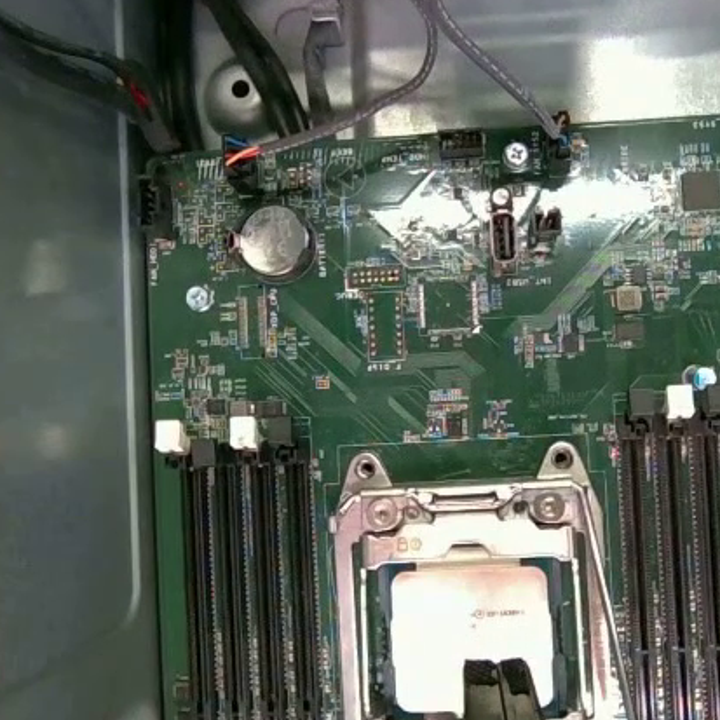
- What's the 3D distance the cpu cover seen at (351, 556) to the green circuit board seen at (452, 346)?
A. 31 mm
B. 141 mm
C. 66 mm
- C
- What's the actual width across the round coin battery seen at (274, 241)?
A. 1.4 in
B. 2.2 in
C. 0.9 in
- C
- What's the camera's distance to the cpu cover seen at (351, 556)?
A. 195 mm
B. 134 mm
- A
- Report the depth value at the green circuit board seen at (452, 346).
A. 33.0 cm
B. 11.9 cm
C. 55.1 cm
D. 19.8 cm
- D
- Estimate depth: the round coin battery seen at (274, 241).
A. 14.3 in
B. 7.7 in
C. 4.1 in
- B
